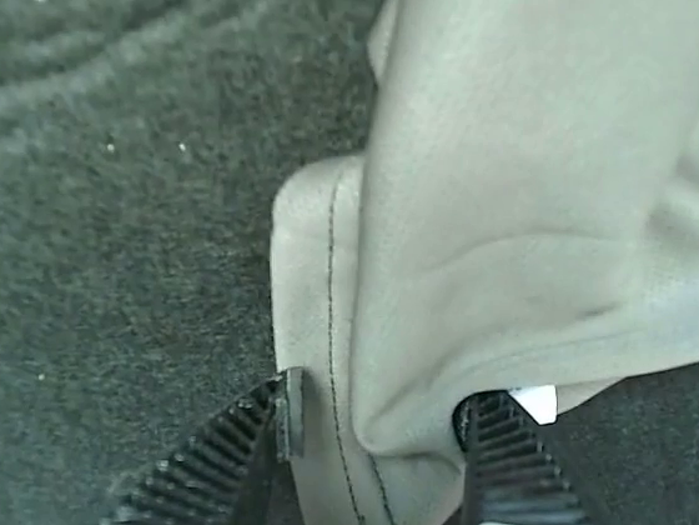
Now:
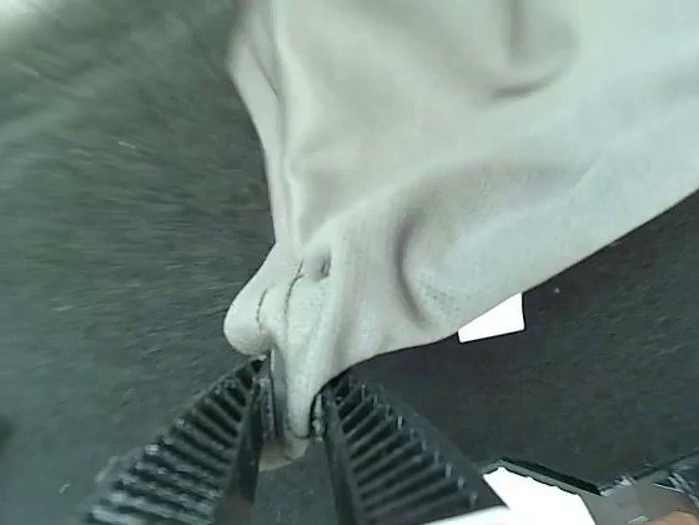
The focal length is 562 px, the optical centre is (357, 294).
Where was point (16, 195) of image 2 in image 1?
[1, 195]
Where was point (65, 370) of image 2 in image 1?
[38, 442]
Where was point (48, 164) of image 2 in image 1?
[55, 154]
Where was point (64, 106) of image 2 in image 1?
[93, 72]
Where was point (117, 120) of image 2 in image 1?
[171, 102]
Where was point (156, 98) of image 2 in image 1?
[234, 76]
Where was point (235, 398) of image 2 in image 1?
on the gripper
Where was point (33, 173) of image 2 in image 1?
[31, 165]
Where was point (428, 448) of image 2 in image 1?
on the gripper
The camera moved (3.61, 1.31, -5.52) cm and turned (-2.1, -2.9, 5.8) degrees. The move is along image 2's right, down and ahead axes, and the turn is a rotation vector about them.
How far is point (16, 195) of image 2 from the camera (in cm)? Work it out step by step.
Same point in image 1: (1, 195)
Lens distortion: small
With the camera's turn undone = (1, 195) rotated by (2.1, 2.9, -5.8) degrees = (29, 211)
Disparity in y = 211 - 195 = 16 px
Pixels from centre = 211 - 294 = -83 px
Depth = (focal length · move down - pixels from centre · move ahead) / disparity = (562 · 1.31 - (-83) · (-5.52)) / 16 = (736.22 - 458.16) / 16 = 278.06 / 16 = 17.4 cm
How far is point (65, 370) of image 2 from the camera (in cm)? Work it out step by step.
Same point in image 1: (38, 442)
Lens distortion: small
With the camera's turn undone = (38, 442) rotated by (2.1, 2.9, -5.8) degrees = (92, 446)
Disparity in y = 446 - 370 = 76 px
Pixels from centre = 446 - 294 = 152 px
Depth = (focal length · move down - pixels from centre · move ahead) / disparity = (562 · 1.31 - 152 · (-5.52)) / 76 = (736.22 - (-839.04)) / 76 = 1575.26 / 76 = 20.7 cm
